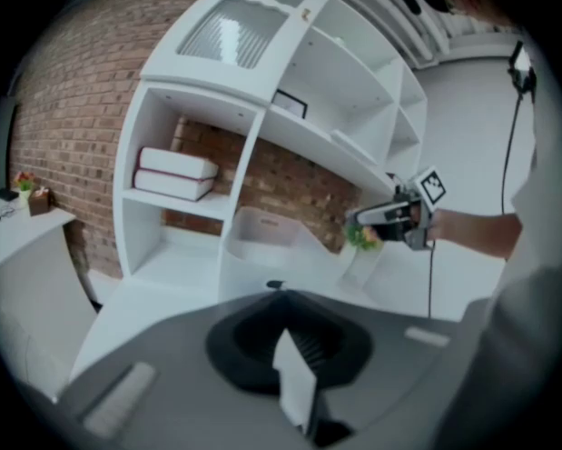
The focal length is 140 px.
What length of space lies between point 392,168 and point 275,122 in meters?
0.658

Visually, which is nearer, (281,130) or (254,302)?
(254,302)

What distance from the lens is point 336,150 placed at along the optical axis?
13.49 inches

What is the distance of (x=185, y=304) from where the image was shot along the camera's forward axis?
29.1 centimetres

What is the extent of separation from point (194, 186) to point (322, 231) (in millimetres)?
700

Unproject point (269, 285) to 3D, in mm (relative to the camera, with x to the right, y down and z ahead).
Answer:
(-20, 104, 222)

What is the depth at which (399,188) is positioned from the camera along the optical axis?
240 millimetres

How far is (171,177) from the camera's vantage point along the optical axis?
25.8cm

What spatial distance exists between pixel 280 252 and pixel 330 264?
32.6cm

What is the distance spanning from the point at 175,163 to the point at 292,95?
19.55 inches

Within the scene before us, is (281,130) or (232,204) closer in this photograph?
(232,204)

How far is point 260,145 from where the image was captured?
526mm

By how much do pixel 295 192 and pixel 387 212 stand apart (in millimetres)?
483

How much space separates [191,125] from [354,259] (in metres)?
1.029

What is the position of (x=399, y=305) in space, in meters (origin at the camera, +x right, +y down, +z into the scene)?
(0.530, 0.364, 0.447)

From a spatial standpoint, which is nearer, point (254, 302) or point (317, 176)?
point (254, 302)

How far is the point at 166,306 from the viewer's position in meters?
0.257

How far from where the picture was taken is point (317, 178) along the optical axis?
663 millimetres

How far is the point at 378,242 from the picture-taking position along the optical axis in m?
0.534

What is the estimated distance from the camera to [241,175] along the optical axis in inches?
10.81

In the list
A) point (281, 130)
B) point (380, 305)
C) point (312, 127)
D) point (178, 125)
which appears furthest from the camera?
point (380, 305)

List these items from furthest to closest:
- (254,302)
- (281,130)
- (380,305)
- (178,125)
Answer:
1. (380,305)
2. (178,125)
3. (281,130)
4. (254,302)

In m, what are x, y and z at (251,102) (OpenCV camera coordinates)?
(-0.060, -0.250, 0.220)
